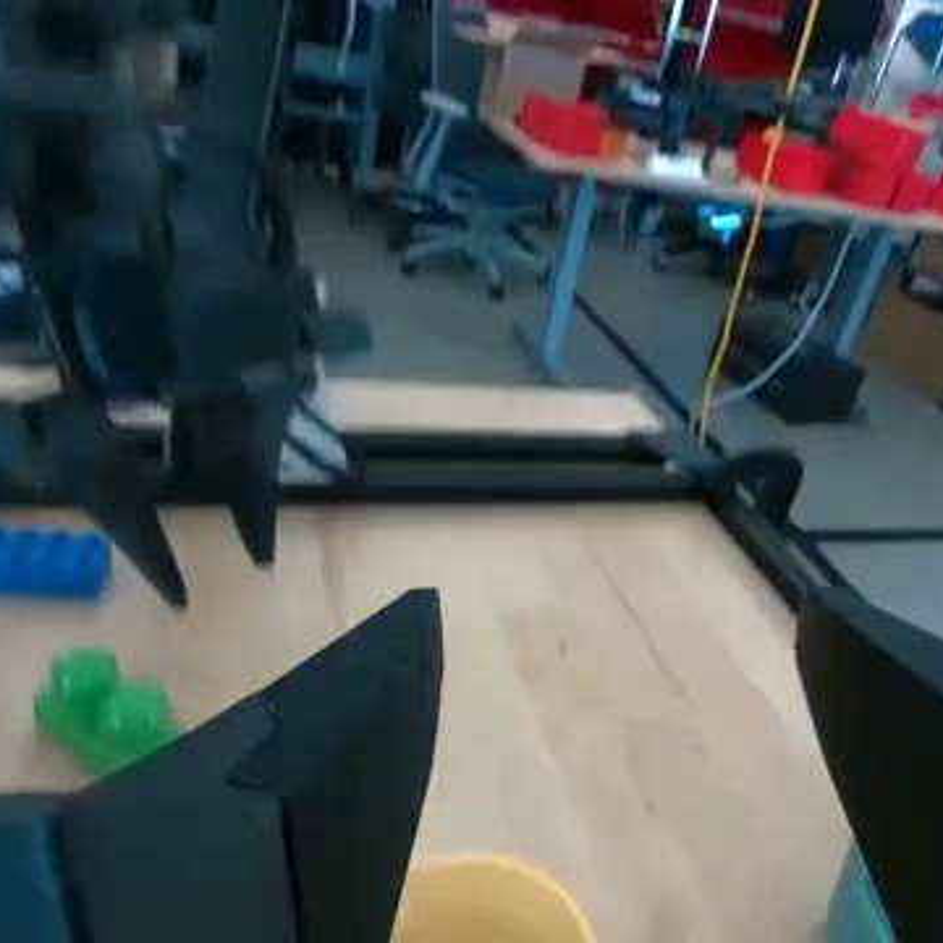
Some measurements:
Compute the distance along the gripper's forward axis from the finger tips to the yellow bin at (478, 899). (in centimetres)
11.3 cm.

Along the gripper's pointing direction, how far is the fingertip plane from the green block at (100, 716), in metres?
0.197 m.

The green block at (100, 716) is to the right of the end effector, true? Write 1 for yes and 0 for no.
0

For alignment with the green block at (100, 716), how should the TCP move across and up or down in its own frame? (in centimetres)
Left 19.4 cm / down 16.3 cm.

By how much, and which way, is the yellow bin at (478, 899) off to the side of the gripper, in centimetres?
Left 3.0 cm.

